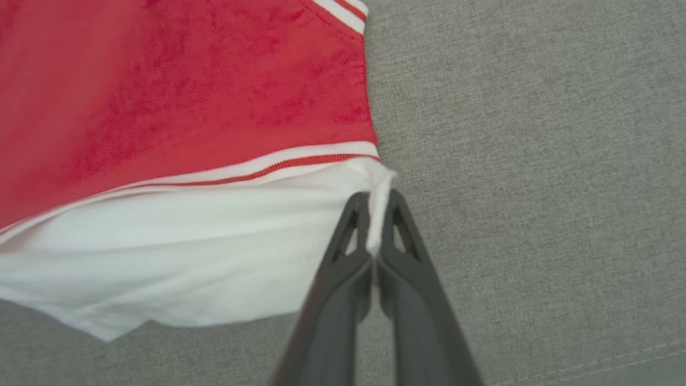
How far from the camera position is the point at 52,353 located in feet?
0.673

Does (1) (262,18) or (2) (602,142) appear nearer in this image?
(2) (602,142)

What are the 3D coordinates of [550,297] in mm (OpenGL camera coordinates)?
(92, -46, -174)

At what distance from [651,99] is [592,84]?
0.028 metres

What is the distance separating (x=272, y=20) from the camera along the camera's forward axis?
0.678ft

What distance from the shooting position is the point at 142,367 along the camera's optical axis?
199mm

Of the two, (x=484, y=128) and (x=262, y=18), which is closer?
(x=484, y=128)

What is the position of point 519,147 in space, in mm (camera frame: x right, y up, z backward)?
(83, 21, -182)

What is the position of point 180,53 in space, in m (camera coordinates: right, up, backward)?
(-0.086, 0.074, -0.210)

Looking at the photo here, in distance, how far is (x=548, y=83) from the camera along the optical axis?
184 millimetres

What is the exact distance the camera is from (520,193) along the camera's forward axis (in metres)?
0.179

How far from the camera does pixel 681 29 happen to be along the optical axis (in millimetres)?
181

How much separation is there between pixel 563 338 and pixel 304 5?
0.663ft

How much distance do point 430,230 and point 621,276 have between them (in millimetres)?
85

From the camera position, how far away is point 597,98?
0.180 meters

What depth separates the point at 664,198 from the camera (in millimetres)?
171

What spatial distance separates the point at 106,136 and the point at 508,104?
201mm

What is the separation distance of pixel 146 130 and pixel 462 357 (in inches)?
7.70

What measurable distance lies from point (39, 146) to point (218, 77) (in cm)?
10.0

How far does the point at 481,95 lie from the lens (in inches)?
7.37

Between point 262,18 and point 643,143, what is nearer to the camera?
point 643,143
